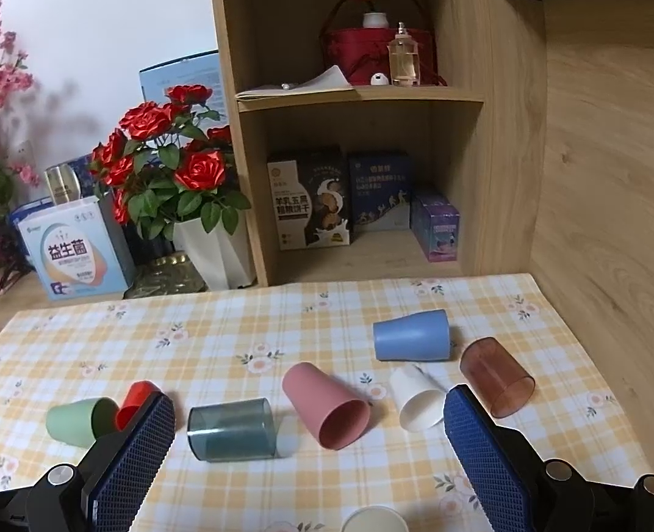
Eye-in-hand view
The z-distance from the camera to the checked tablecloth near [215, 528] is 32 cm.
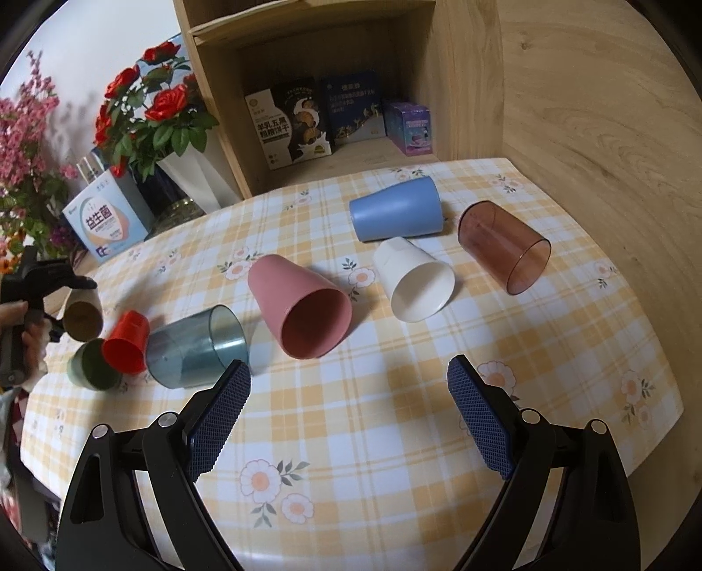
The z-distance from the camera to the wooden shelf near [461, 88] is 37 cm.
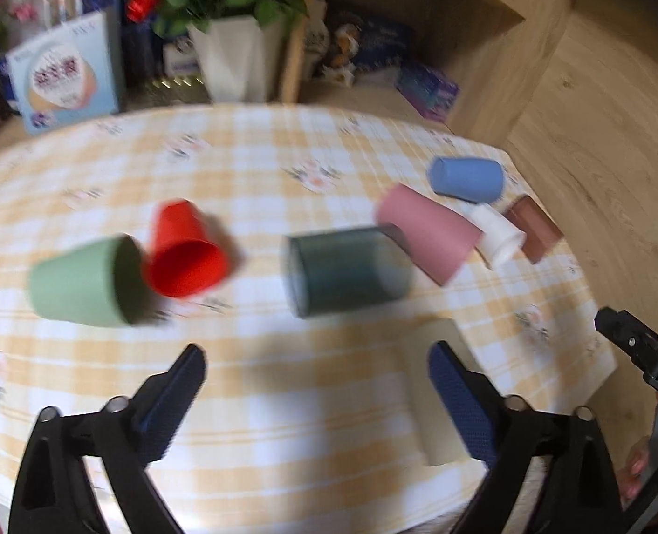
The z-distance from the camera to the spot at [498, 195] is 37 cm.
